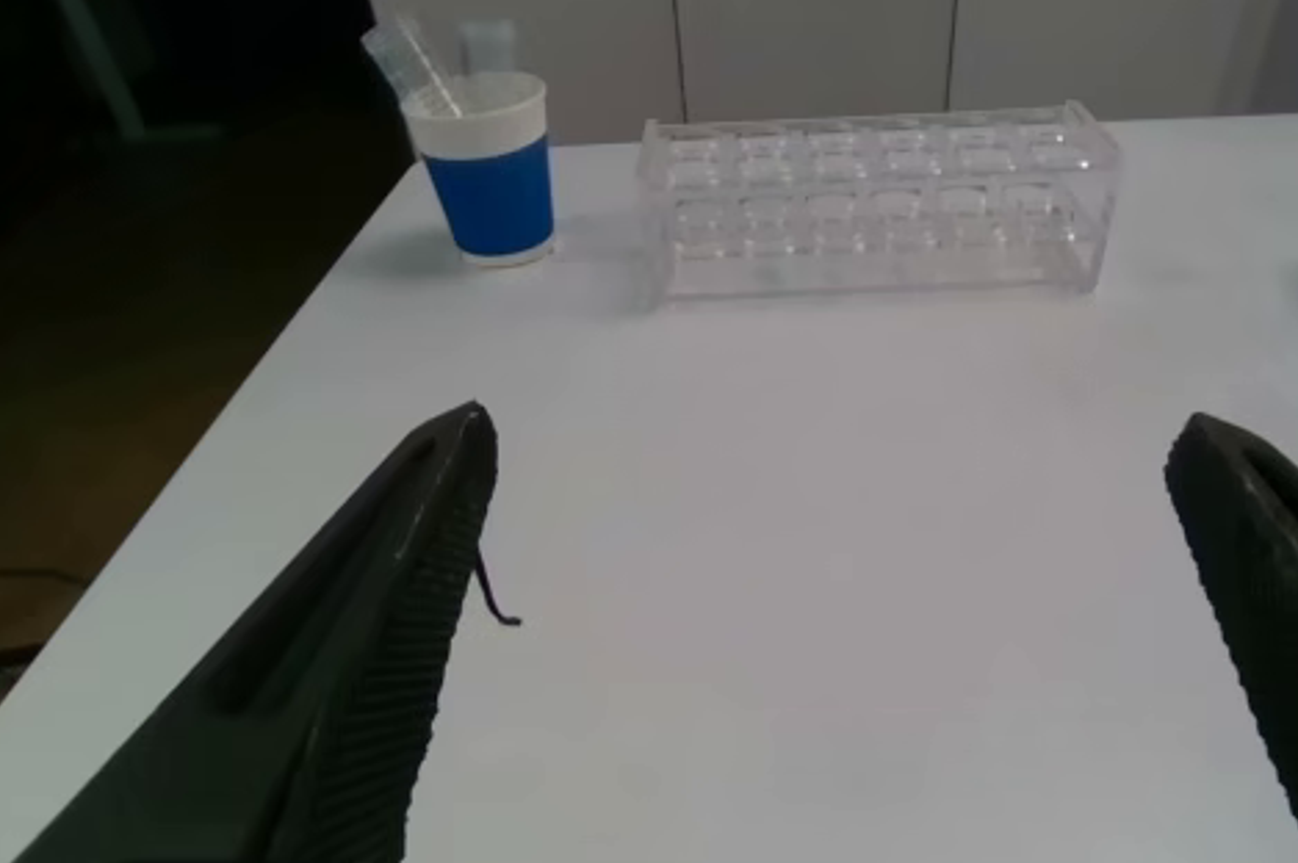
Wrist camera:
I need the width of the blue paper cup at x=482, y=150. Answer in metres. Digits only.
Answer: 0.063
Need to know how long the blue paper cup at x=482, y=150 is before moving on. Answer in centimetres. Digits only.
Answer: 10.4
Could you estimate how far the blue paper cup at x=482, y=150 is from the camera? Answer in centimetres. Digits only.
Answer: 47.4
